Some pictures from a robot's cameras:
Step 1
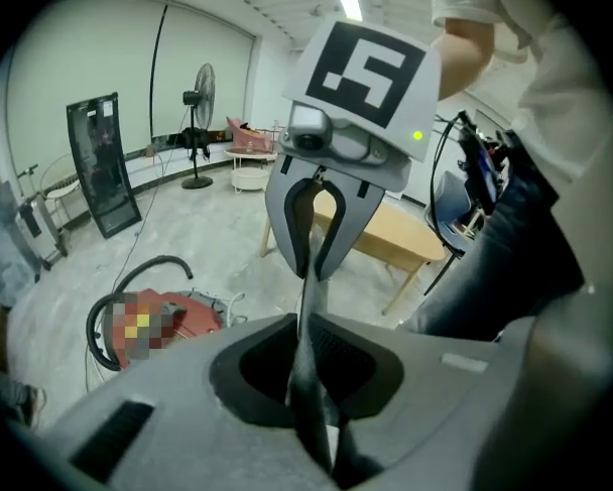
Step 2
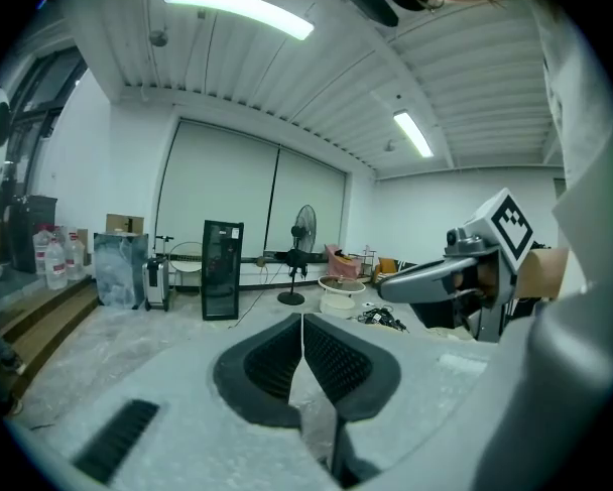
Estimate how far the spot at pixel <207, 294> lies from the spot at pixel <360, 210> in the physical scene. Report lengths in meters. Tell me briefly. The distance is about 3.5 m.
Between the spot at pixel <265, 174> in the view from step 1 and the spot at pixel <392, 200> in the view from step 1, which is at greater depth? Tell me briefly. I think the spot at pixel <392, 200> in the view from step 1.
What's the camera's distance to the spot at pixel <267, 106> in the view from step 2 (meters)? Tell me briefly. I'd say 1.9 m.
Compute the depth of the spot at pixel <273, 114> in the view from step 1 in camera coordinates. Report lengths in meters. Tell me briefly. Approximately 2.7 m.
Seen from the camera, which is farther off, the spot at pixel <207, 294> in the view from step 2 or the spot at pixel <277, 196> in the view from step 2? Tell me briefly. The spot at pixel <277, 196> in the view from step 2 is the farther one.
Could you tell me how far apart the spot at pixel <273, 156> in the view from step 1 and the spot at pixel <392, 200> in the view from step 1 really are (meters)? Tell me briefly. They're about 2.4 m apart.
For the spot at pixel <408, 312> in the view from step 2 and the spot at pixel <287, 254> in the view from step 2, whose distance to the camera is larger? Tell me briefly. The spot at pixel <287, 254> in the view from step 2.
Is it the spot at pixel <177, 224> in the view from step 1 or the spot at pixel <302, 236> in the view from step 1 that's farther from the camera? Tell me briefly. The spot at pixel <177, 224> in the view from step 1.
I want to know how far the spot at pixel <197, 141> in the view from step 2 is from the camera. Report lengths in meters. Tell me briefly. Somewhere near 1.8 m.
